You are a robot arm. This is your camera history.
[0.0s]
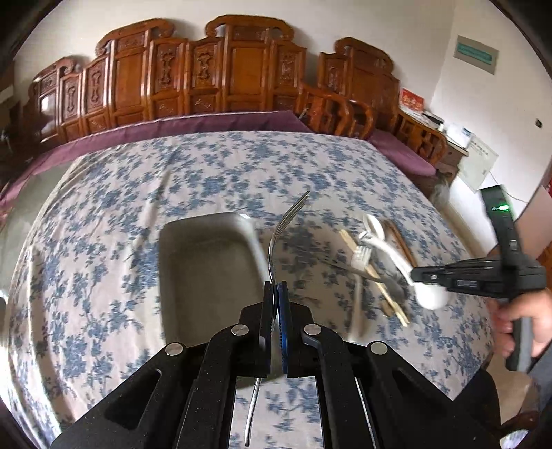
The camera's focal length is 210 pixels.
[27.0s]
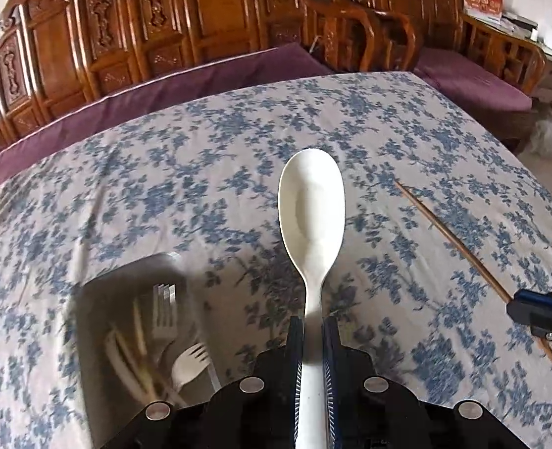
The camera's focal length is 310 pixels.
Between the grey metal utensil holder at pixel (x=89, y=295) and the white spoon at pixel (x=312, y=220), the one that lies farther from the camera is the grey metal utensil holder.
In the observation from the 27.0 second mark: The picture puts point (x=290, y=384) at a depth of 81 millimetres.
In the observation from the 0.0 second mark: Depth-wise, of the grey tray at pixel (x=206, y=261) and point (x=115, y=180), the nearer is the grey tray at pixel (x=206, y=261).
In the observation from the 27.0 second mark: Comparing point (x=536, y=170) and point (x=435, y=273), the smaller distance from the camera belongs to point (x=435, y=273).
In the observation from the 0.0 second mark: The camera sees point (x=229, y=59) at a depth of 872 millimetres.
